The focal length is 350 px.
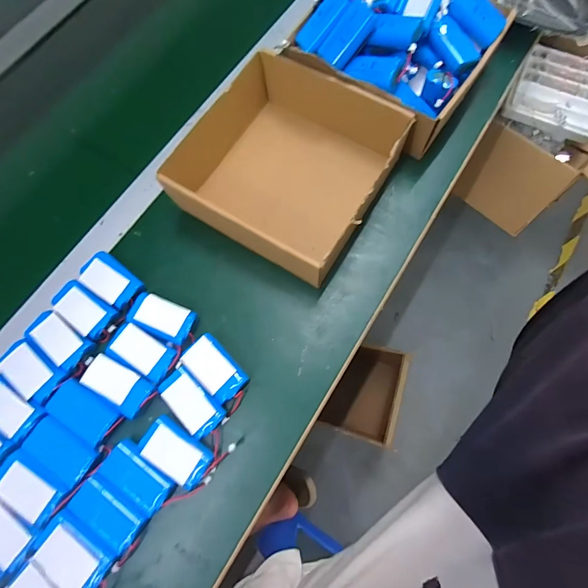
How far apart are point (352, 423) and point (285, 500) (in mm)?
275

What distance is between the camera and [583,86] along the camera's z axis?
0.91m

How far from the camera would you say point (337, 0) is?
36.7 centimetres

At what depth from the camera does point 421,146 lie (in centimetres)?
40.2

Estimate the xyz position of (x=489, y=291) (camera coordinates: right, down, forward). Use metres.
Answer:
(0.648, -0.011, 1.120)

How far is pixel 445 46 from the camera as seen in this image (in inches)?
14.69

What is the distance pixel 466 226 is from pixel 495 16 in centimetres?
81.9

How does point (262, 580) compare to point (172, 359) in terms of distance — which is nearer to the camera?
point (172, 359)

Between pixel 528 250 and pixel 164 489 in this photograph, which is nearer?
pixel 164 489

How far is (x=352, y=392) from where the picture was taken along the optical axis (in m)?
1.02

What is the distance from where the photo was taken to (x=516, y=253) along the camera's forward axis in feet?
3.52

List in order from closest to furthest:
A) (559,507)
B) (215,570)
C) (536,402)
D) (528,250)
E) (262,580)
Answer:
(559,507) < (536,402) < (215,570) < (262,580) < (528,250)

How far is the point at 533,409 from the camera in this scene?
253 millimetres

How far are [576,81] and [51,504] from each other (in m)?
1.41

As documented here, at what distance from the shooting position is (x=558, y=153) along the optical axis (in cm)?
99.1

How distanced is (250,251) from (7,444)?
0.30 m

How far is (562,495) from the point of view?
202 millimetres

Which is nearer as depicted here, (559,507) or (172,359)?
(559,507)

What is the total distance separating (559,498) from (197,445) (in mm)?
282

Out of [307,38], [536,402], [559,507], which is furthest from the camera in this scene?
[307,38]

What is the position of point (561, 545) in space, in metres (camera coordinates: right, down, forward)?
(0.142, 0.132, 0.183)

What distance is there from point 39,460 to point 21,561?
0.08 metres

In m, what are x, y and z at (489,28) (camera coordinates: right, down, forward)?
(0.223, -0.303, 0.371)
